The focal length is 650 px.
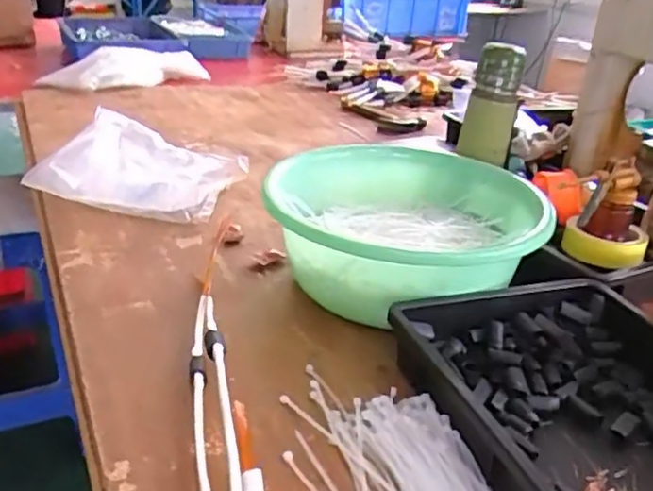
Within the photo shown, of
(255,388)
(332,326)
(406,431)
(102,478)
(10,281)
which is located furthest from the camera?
(10,281)

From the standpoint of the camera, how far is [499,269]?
0.612 metres

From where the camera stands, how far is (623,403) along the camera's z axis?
579 mm

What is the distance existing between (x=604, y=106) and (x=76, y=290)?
80.5cm

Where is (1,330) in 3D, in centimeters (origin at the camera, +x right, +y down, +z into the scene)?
(-84.9, 22.3, 170.6)

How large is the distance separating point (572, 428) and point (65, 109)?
1.103 metres

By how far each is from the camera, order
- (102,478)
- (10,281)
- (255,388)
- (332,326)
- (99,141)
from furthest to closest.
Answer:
1. (10,281)
2. (99,141)
3. (332,326)
4. (255,388)
5. (102,478)

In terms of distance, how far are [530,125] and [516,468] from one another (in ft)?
2.614

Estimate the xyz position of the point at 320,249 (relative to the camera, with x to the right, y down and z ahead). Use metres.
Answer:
(-0.006, 0.004, 0.613)

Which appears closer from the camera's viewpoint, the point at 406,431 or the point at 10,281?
the point at 406,431

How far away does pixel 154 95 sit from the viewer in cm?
141.3

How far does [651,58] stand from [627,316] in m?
0.500

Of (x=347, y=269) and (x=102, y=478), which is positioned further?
(x=347, y=269)

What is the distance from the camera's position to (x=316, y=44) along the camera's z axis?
6.765 ft

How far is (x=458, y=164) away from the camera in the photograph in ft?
2.716

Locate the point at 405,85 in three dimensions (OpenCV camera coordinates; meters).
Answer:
(0.178, -0.362, 1.478)

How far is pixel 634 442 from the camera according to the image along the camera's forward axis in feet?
1.769

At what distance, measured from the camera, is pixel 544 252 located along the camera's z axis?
28.70 inches

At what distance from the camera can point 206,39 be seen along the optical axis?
6.500 feet

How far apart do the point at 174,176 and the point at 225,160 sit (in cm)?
12.8

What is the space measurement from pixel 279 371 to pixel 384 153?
1.188ft

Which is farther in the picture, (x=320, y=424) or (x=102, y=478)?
(x=320, y=424)

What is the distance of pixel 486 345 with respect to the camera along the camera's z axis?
624 mm
